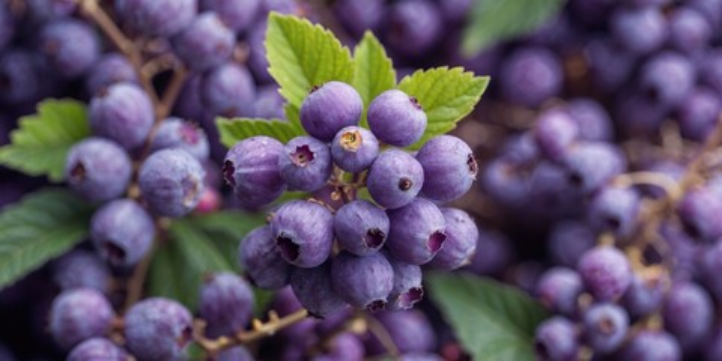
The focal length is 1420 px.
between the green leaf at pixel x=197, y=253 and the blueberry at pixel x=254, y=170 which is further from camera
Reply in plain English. It's the green leaf.
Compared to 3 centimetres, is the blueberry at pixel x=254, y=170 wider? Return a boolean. false
